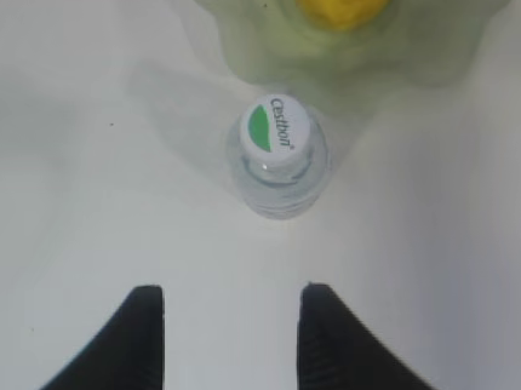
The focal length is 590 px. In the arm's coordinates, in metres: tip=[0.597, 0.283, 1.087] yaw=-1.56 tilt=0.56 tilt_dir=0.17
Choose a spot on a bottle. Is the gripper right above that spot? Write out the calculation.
Bottle: pixel (275, 148)
Where the gripper would land: (265, 293)
Error right in the picture ≈ 0.010 m
Error up in the picture ≈ 0.067 m
Picture right, in the arm's axes = (cos(yaw), sin(yaw)) = (cos(-1.56), sin(-1.56)) = (0.011, -1.000)
Picture up, in the arm's axes = (-sin(yaw), cos(yaw)) = (1.000, 0.011)
Move = error right × picture right + error up × picture up = 0.010 × (0.011, -1.000) + 0.067 × (1.000, 0.011) = (0.067, -0.009) m
Goal = tip + move = (0.597, 0.283) + (0.067, -0.009) = (0.664, 0.274) m
Distance to move = √(0.067² + (-0.009)²) = 0.068 m
Lined up (within 0.02 m)? 0.068 ≥ 0.02, so no
